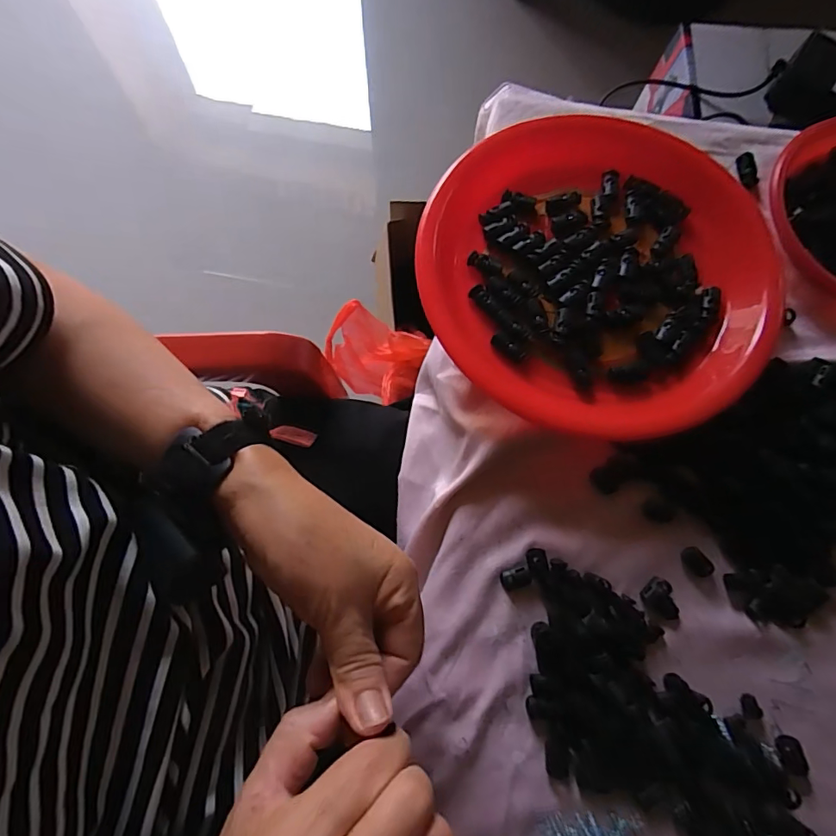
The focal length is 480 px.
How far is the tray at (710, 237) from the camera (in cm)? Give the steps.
Endpoints: (416, 277), (785, 277)
Physical size ≈ 28.0 cm
Size in the image = 785 - 416 = 369 px
Distance = focal length · physical size / size in the image = 480 · 28.0 / 369 = 36.4 cm
